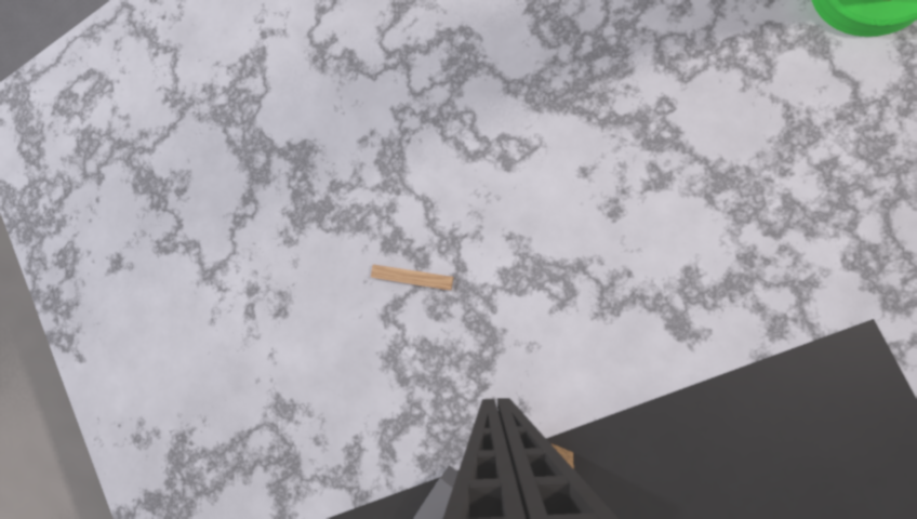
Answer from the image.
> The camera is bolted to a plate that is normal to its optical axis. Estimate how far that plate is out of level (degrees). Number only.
13
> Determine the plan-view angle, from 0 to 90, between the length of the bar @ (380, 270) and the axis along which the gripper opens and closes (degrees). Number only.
12
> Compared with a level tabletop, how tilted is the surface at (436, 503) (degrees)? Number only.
0
